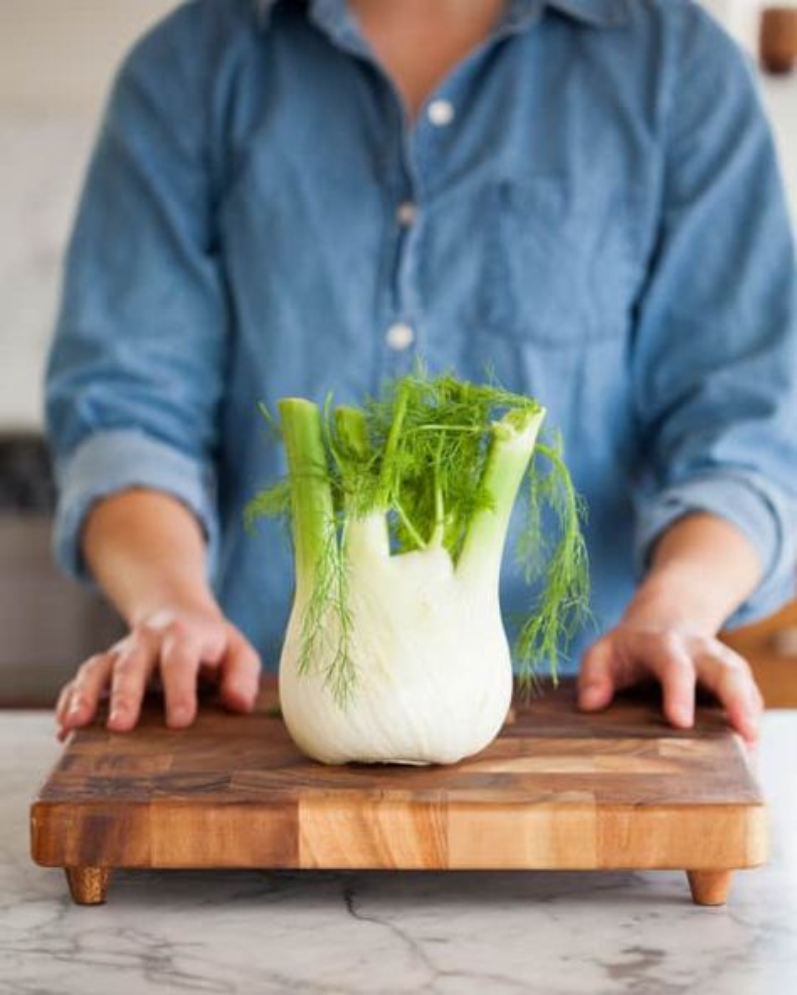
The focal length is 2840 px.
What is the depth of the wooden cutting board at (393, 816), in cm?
134.0
